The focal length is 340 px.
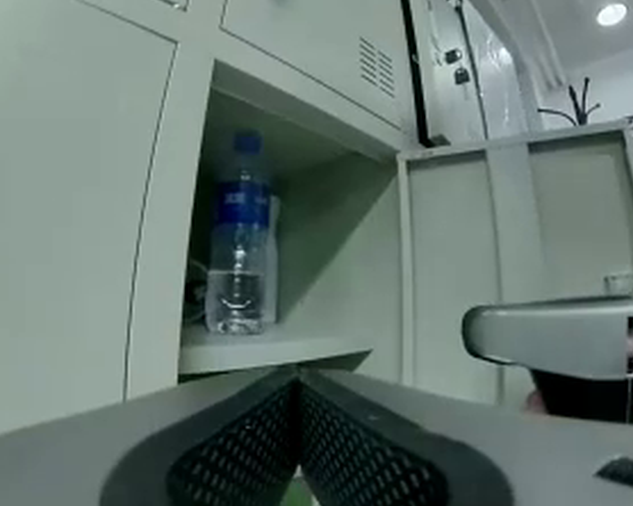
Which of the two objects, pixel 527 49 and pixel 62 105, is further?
pixel 527 49

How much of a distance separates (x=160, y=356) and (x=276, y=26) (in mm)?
273

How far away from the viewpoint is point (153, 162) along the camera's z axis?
0.184m

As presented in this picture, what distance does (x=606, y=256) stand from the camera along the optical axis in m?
0.278

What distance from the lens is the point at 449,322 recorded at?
35.1cm

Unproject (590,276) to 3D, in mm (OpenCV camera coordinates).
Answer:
(261, 31, 285)

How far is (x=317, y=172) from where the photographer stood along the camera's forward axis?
50.5 cm

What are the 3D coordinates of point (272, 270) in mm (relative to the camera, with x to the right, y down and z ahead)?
(-67, 27, 525)

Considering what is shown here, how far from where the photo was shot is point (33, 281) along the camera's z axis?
0.452 ft

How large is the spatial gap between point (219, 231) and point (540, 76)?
22.429 ft

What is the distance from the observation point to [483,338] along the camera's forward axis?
146 millimetres

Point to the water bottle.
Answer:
(240, 260)

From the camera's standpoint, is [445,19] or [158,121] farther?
[445,19]

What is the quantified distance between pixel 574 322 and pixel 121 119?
0.239 meters

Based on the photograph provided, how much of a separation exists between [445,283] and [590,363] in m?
0.248

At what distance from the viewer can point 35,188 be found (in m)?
0.138

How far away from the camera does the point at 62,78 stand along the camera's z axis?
14.4 cm

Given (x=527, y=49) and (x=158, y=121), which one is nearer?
(x=158, y=121)
